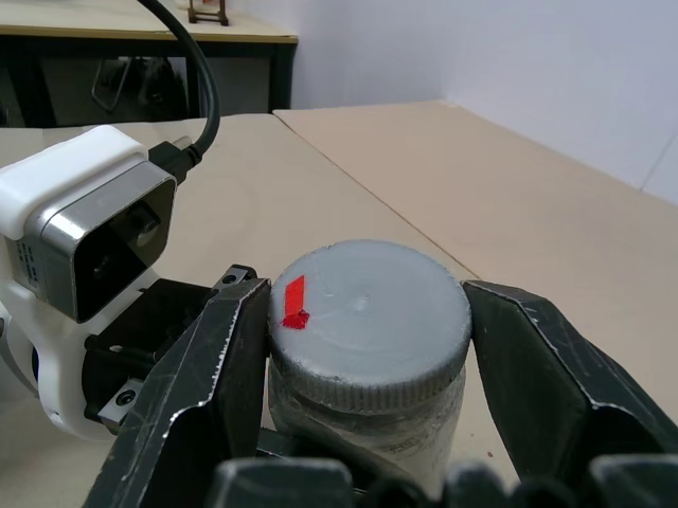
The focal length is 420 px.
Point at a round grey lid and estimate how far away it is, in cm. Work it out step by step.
Location: (371, 318)
Opposite edges: (270, 327), (469, 327)
Apparent span = 469 − 270 = 199 px
Actual span ≈ 4.3 cm
Depth = focal length × actual span ÷ apparent span = 420 × 4.3 ÷ 199 = 9.1 cm
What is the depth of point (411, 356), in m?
0.08
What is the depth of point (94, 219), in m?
0.10
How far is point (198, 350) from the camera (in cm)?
6.7
